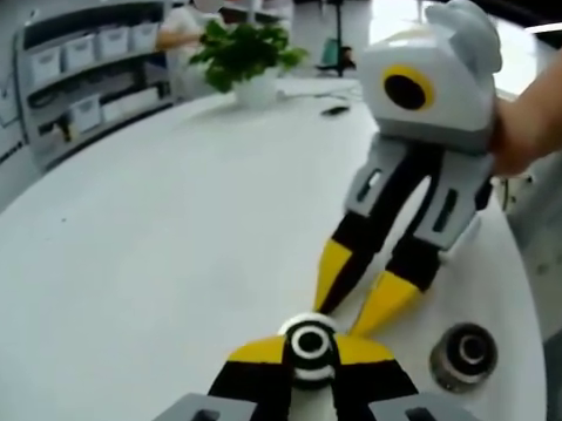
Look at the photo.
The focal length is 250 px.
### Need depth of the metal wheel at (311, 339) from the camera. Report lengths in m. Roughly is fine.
0.12 m from the camera.

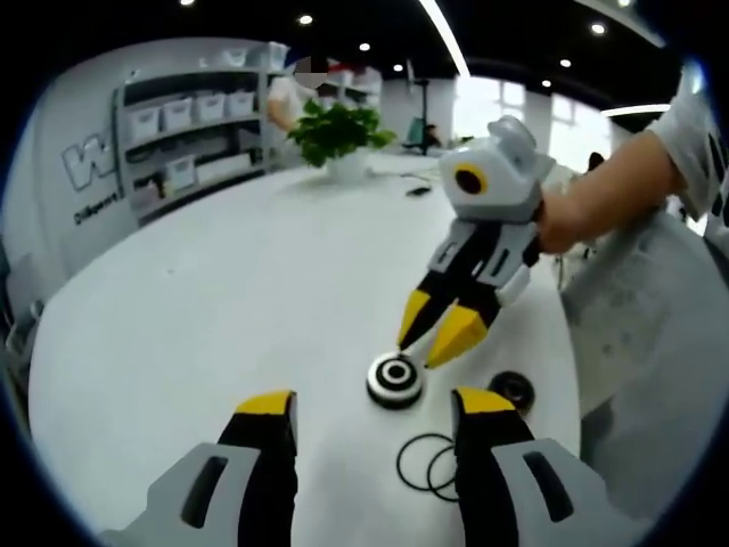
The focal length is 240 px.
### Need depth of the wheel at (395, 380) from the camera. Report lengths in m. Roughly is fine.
0.16 m from the camera.

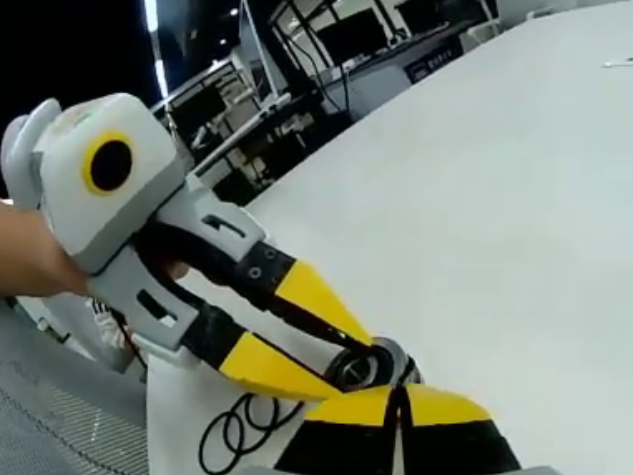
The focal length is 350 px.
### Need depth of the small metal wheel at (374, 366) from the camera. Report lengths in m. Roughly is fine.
0.14 m from the camera.

